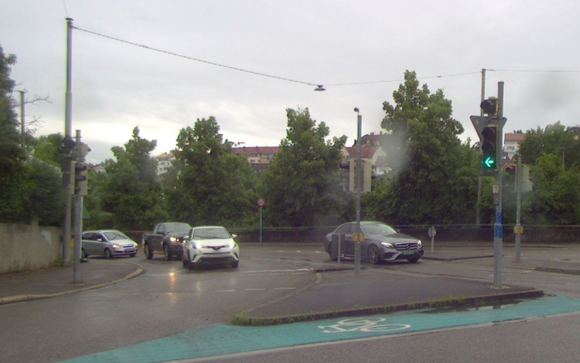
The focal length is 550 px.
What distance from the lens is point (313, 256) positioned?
21.5 m

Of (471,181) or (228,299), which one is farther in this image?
(471,181)

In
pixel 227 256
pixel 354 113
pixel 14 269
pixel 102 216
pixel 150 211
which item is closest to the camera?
pixel 354 113

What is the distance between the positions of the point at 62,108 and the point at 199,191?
2391 centimetres

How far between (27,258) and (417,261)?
12.8 meters

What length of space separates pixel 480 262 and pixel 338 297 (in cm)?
909

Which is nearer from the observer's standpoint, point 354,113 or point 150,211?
point 354,113

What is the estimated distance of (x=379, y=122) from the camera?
3521cm

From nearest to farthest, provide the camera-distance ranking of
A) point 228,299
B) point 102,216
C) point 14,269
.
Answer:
point 228,299 < point 14,269 < point 102,216

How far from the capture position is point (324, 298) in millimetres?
9116

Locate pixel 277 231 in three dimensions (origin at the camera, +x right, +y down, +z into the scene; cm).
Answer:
(-83, 347, 3945)

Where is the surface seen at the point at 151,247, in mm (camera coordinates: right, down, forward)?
(-7266, 3355, 30036)

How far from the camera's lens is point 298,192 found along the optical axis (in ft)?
131

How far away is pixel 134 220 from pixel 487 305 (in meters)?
44.3

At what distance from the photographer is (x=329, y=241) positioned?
1749 cm

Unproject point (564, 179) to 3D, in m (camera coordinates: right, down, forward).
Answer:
(14.24, -0.13, 27.32)

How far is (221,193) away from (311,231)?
9.92 metres

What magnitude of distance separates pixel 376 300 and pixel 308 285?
104 inches

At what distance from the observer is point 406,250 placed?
61.3 ft

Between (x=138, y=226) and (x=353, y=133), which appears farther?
(x=138, y=226)

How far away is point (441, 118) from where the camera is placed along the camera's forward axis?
1344 inches

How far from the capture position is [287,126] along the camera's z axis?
40120 millimetres

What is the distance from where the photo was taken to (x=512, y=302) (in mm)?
8975
